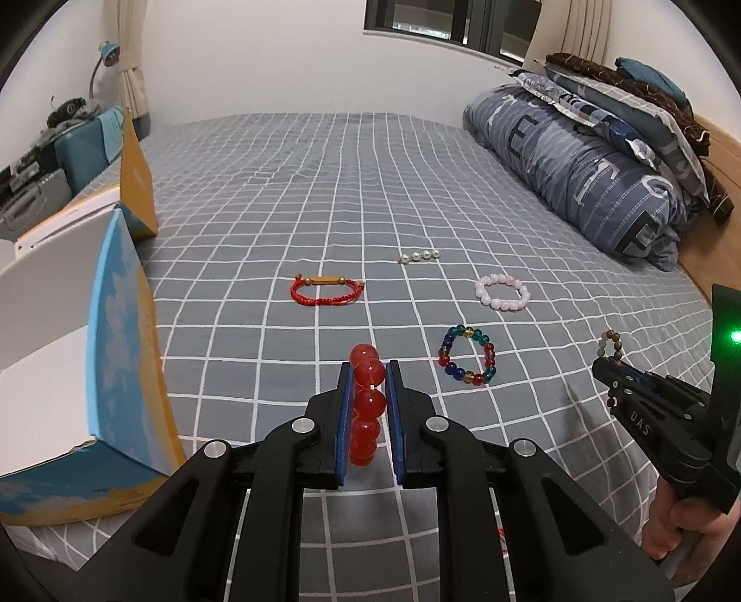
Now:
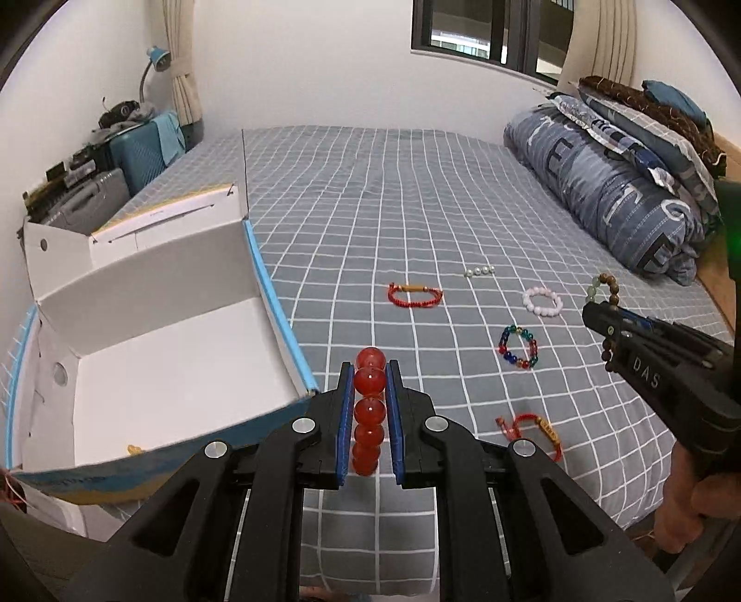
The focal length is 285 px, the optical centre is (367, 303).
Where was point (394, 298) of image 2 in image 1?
[298, 294]
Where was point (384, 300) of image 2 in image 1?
[284, 298]
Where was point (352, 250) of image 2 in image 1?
[263, 238]
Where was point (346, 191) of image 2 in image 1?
[276, 176]
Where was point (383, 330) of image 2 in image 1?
[276, 338]
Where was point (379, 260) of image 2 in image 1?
[291, 247]
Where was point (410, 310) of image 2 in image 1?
[316, 310]
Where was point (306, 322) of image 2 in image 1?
[186, 329]
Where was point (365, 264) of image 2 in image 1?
[273, 253]
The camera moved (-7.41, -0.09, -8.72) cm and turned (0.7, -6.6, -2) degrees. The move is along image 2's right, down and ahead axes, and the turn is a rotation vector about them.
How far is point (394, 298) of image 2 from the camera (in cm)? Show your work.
In image 1: (298, 294)
Lens distortion: small
Without the rotation = (298, 294) rotated by (-0.7, 6.6, 2) degrees = (332, 296)
Parallax in x = 332 − 394 = -62 px
Pixels from centre = 332 − 367 = -35 px
Depth = (focal length × move right − pixels from centre × move ahead) ÷ parallax = (285 × (-7.41) − (-35) × (-8.72)) ÷ (-62) = (-2111.85 − 305.2) ÷ (-62) = -2417.05 ÷ (-62) = 39.0 cm
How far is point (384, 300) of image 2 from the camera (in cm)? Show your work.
In image 1: (284, 298)
Lens distortion: small
Without the rotation = (284, 298) rotated by (-0.7, 6.6, 2) degrees = (319, 299)
Parallax in x = 319 − 384 = -65 px
Pixels from centre = 319 − 367 = -48 px
Depth = (focal length × move right − pixels from centre × move ahead) ÷ parallax = (285 × (-7.41) − (-48) × (-8.72)) ÷ (-65) = (-2111.85 − 418.56) ÷ (-65) = -2530.41 ÷ (-65) = 38.9 cm
